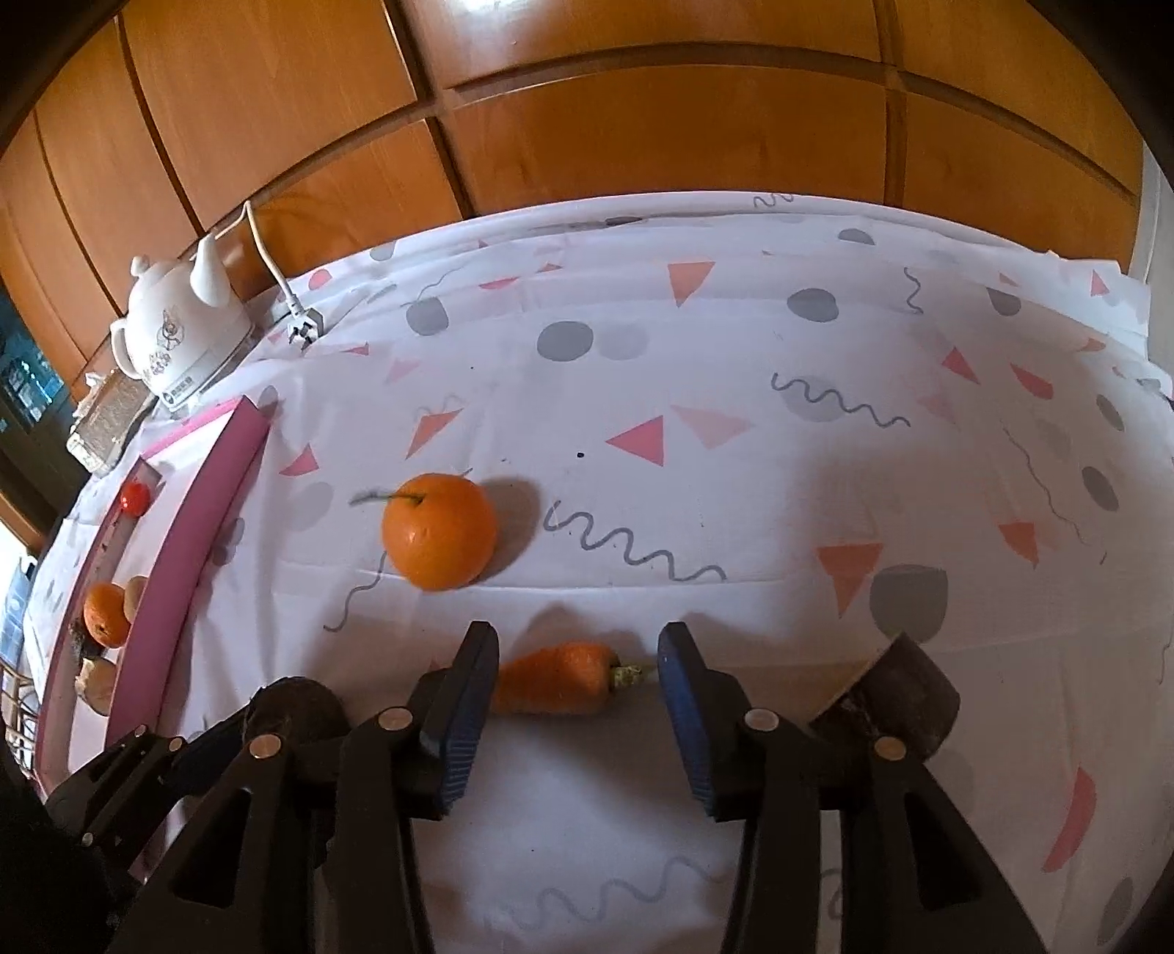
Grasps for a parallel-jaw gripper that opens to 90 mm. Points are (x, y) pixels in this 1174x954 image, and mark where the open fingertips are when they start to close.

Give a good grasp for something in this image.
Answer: [[431, 644], [465, 469]]

